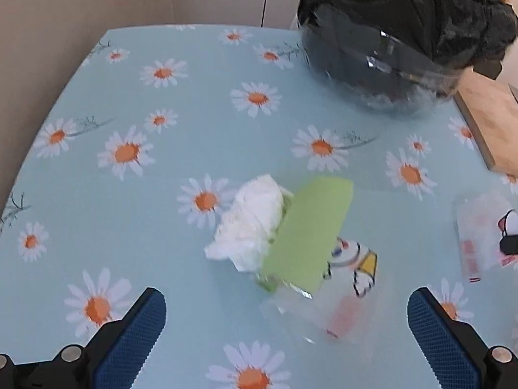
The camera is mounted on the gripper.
Question: To slide the black bag near 399,35 away from the centre of the photo, which side of it should you push on, left or right?
Answer: Left

Question: Drag the black bag near 399,35 horizontally toward the nearest side edge of the frame. Which of its sides is at the front, right or left?
Answer: Right

